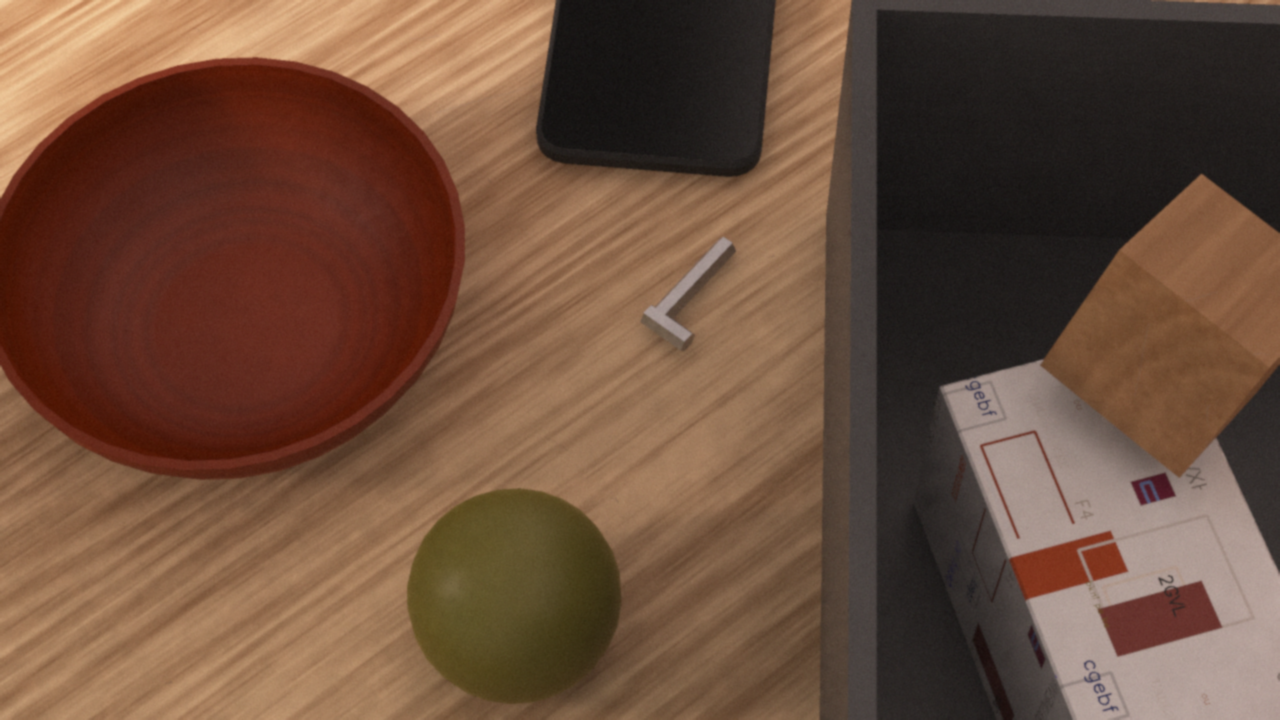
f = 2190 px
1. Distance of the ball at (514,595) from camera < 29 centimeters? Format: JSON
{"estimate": false}
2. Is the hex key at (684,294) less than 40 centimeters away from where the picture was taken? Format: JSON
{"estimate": false}
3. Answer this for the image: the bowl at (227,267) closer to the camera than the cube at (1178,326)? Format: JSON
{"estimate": false}
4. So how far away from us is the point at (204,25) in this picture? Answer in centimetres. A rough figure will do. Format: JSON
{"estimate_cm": 78}
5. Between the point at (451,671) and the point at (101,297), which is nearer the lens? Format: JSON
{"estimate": "point at (451,671)"}
